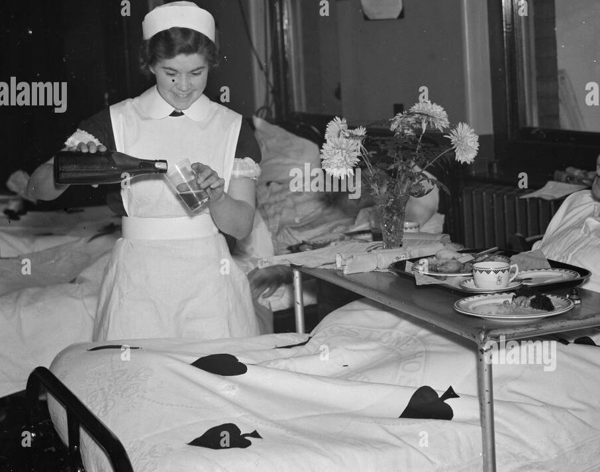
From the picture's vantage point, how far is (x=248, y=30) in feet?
19.7

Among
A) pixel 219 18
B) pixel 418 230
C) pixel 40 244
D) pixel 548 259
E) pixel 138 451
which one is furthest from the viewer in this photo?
pixel 219 18

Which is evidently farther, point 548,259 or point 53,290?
point 53,290

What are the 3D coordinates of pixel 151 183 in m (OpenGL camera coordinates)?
(-0.46, 0.16, -2.82)

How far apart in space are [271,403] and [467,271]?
61 centimetres

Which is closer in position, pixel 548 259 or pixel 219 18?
pixel 548 259

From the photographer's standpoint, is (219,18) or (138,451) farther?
(219,18)

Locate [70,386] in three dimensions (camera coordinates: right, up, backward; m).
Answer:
(-0.57, -0.37, -2.28)

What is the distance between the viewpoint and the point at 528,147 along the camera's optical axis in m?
4.23

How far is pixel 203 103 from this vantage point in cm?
284

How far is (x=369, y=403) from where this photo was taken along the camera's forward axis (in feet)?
7.10

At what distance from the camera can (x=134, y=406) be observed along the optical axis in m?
2.08

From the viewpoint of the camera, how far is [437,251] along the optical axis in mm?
2600

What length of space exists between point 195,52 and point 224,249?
63 cm

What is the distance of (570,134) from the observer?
400cm

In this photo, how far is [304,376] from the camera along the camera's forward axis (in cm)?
221

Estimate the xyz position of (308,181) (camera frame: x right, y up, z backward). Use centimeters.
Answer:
(4, 28, -476)

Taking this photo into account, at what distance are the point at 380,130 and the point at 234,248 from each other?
1073 millimetres

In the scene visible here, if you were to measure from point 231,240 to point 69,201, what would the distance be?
2715 millimetres

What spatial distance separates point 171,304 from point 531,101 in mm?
2240

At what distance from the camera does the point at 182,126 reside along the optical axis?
2.81m

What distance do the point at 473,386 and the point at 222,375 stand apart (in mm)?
613

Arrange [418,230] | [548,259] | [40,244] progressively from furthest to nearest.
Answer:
[40,244] > [418,230] > [548,259]
